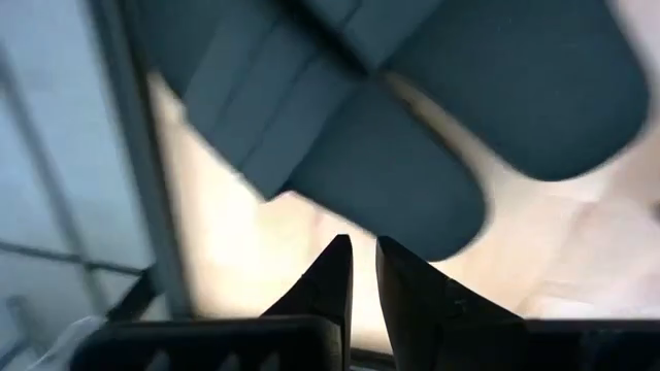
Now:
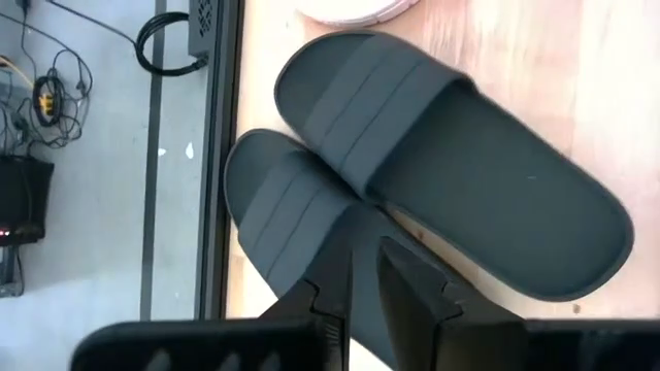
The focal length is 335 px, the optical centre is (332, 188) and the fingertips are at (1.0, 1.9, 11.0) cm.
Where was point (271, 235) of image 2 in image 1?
[238, 119]
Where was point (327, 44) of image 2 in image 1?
out of view
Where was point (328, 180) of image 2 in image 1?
[320, 46]
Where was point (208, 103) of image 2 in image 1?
out of view
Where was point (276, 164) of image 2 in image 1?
[231, 11]
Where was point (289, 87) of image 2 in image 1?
out of view
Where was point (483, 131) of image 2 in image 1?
out of view
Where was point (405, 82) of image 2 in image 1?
out of view
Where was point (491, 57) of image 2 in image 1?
out of view
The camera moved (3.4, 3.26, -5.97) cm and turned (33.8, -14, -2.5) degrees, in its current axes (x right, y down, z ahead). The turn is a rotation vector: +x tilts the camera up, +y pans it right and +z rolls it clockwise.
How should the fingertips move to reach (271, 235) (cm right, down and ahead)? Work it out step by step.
In image 1: (238, 119)
Lens distortion: small
Corrected for the turn = (238, 119) rotated by (-33.8, 14, 2.5) degrees = (320, 322)
Parallax in y = 322 - 235 = 87 px
Pixels from centre = 322 - 188 = 134 px
Depth = (focal length × move down - pixels from centre × move ahead) / parallax = (335 × 3.26 - 134 × (-5.97)) / 87 = (1092.1 - (-799.98)) / 87 = 1892.08 / 87 = 21.7 cm
Right of the camera = (x - centre x) × depth / focal length = (271 - 332) × 21.7 / 335 = -4.0 cm
Down from the camera = (y - centre y) × depth / focal length = (235 - 188) × 21.7 / 335 = 3.0 cm
Offset = (right, down, depth) - fingertips = (-4.0, 3.0, 21.7) - (1.0, 1.9, 11.0) = (-5.0, 1.1, 10.7) cm
Between the fingers? no
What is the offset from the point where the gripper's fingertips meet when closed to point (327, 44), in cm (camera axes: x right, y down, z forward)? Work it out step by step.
In image 1: out of view, so can't triangulate
Depth ≈ 23.7 cm
Right of the camera = (x - centre x) × depth / focal length = (327 - 332) × 23.7 / 335 = -0.4 cm
Down from the camera = (y - centre y) × depth / focal length = (44 - 188) × 23.7 / 335 = -10.2 cm
Offset = (right, down, depth) - fingertips = (-0.4, -10.2, 23.7) - (1.0, 1.9, 11.0) = (-1.4, -12.1, 12.7) cm
Between the fingers? no
